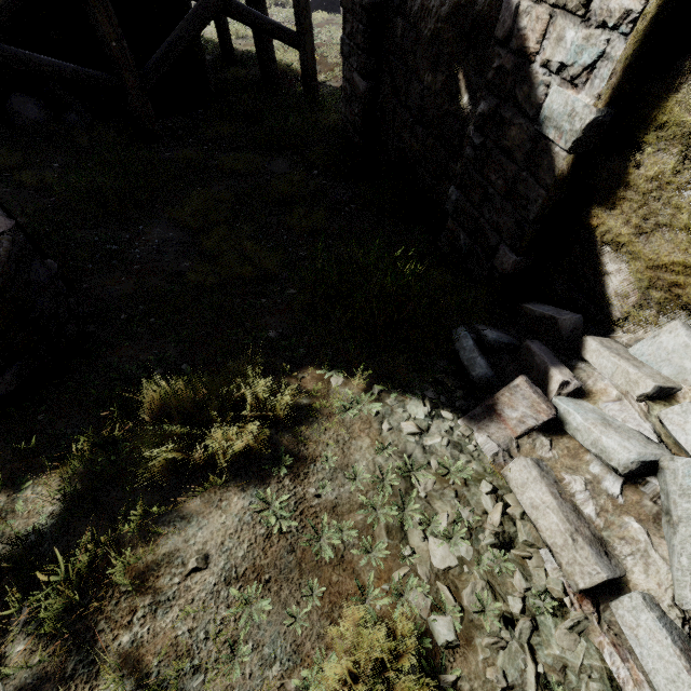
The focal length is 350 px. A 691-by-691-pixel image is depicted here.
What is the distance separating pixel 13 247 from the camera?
2.65 metres

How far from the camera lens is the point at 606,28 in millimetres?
2221

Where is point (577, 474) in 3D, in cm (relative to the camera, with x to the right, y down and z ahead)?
(148, 82, 221)

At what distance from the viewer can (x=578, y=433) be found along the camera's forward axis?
229cm

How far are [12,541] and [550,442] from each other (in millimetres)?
3325

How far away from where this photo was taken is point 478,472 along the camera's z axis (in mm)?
2436

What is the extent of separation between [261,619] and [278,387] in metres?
1.62

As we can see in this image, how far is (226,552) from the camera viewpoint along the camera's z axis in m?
2.01

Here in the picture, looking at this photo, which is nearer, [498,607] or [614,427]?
[498,607]

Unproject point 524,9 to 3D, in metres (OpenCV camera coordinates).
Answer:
(1.41, -2.66, 2.73)

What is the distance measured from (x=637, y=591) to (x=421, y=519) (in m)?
1.08

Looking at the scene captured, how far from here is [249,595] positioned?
185 cm

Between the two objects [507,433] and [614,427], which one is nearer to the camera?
[614,427]

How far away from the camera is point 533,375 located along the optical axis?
2820 millimetres

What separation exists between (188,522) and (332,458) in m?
0.98

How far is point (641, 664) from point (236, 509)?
2240 millimetres

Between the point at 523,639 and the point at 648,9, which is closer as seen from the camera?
the point at 523,639

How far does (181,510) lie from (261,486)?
1.64ft

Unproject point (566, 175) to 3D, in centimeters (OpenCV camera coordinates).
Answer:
(180, -138, 281)

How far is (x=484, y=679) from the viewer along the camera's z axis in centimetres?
165

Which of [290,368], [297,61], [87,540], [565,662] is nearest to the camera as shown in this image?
[565,662]

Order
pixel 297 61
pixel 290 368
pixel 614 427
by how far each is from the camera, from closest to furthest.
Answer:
pixel 614 427, pixel 290 368, pixel 297 61

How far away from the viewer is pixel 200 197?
5910 millimetres
